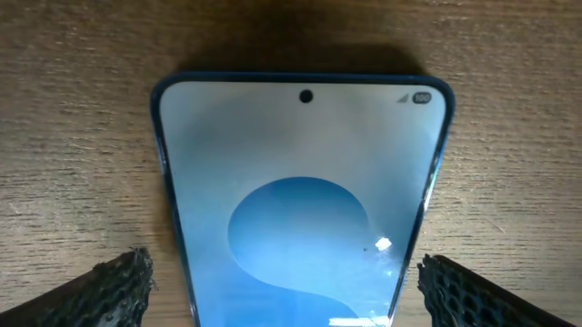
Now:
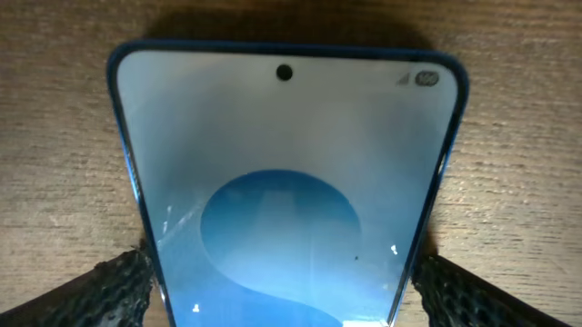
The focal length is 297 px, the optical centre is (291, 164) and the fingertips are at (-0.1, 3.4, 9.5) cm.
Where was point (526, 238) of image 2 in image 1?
[464, 200]
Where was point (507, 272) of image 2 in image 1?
[452, 233]
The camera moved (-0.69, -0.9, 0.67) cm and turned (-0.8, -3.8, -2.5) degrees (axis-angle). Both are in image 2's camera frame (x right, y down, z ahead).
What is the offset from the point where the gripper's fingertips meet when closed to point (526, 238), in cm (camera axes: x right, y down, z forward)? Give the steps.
Same point in image 1: (464, 200)
Lens distortion: small
With the camera's turn undone = (464, 200) rotated by (0.8, 3.8, 2.5) degrees = (489, 205)
Shift in x = 489 − 526 = -37 px
Pixels from centre = 489 − 291 = 198 px
Depth = (focal length × move right − pixels from centre × move ahead) / shift = (297 × (-0.69) − 198 × 0.67) / (-37) = (-204.93 − 132.66) / (-37) = -337.59 / (-37) = 9.1 cm
Right of the camera = (x − centre x) × depth / focal length = (526 − 291) × 9.1 / 297 = 7.2 cm
Down from the camera = (y − centre y) × depth / focal length = (238 − 164) × 9.1 / 297 = 2.3 cm
Offset = (right, down, depth) − fingertips = (7.2, 2.3, 9.1) − (-0.1, 3.4, 9.5) = (7.3, -1.1, -0.4) cm
If I closed now, would that point be between the fingertips? no
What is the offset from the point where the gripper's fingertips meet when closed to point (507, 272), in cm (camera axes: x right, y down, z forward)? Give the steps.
Same point in image 1: (452, 233)
Lens distortion: small
With the camera's turn undone = (452, 233) rotated by (0.8, 3.8, 2.5) degrees = (475, 239)
Shift in y = 239 − 272 = -33 px
Pixels from centre = 239 − 164 = 75 px
Depth = (focal length × move down − pixels from centre × move ahead) / shift = (297 × (-0.9) − 75 × 0.67) / (-33) = (-267.3 − 50.25) / (-33) = -317.55 / (-33) = 9.6 cm
Right of the camera ≈ 7.1 cm
Down from the camera ≈ 3.6 cm
Offset = (right, down, depth) − fingertips = (7.1, 3.6, 9.6) − (-0.1, 3.4, 9.5) = (7.2, 0.2, 0.1) cm
If I closed now, would that point be between the fingertips? no
